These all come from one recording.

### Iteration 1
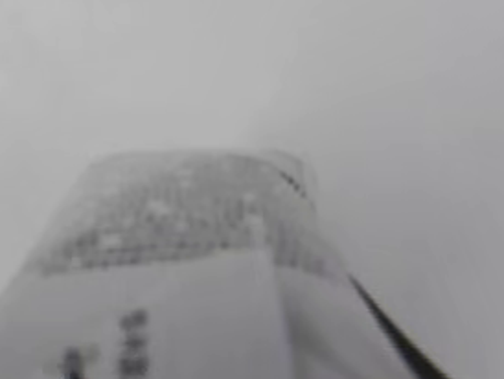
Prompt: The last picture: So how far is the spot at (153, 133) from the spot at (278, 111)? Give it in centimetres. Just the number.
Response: 4.4

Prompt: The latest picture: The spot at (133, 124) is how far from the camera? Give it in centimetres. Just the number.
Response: 30.8


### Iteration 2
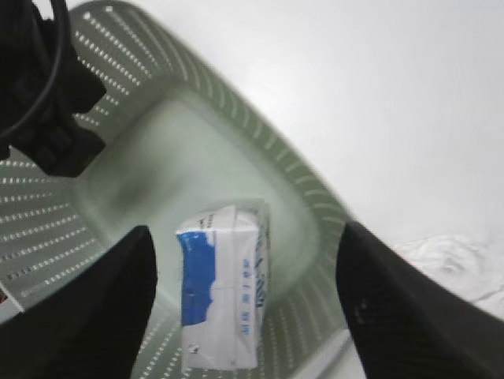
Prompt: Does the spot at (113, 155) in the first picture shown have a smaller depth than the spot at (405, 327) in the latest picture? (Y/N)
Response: N

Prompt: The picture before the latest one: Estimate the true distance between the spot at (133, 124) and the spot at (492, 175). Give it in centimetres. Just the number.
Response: 12.8

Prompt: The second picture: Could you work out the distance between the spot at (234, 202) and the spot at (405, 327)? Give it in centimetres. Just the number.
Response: 23.9

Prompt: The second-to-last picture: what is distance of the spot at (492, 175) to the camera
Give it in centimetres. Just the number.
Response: 32.7

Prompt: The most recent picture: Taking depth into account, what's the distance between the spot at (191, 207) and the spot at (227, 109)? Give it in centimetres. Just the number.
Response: 8.5

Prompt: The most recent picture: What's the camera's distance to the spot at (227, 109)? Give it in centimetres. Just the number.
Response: 31.2

